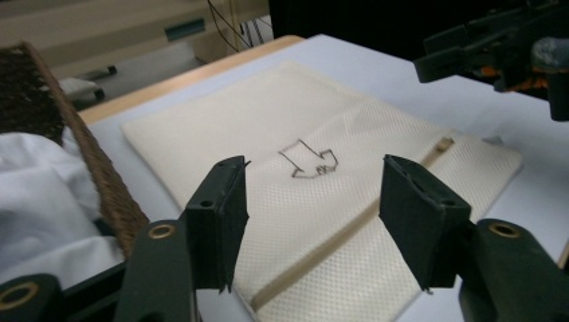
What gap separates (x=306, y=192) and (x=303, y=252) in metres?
0.069

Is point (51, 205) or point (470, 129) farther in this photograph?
point (470, 129)

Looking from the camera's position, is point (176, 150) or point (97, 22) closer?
point (176, 150)

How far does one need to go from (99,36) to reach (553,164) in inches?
59.37

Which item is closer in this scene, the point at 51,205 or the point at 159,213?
the point at 51,205

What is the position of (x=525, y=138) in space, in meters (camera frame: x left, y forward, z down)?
(-0.278, 0.334, -0.026)

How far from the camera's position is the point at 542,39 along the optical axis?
245 millimetres

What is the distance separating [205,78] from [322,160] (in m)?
0.305

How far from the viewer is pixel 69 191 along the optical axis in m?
0.163

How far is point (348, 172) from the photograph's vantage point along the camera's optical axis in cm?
30.8

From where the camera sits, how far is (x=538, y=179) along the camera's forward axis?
0.288 m

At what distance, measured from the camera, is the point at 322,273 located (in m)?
0.228

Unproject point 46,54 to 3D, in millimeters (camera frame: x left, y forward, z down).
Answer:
(940, 1139, -422)

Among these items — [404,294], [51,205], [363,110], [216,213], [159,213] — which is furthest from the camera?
[363,110]

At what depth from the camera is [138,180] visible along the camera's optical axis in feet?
1.049

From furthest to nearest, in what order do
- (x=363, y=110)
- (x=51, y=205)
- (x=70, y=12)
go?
(x=70, y=12) → (x=363, y=110) → (x=51, y=205)

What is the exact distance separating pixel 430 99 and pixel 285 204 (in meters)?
0.272

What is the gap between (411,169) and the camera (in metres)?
0.088

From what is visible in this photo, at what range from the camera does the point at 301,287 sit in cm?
21.9

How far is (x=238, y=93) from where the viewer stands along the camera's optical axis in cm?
43.3

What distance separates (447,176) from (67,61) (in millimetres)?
1454

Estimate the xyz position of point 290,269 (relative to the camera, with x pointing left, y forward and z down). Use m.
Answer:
(-0.004, 0.228, 0.085)

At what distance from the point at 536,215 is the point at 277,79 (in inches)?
14.09
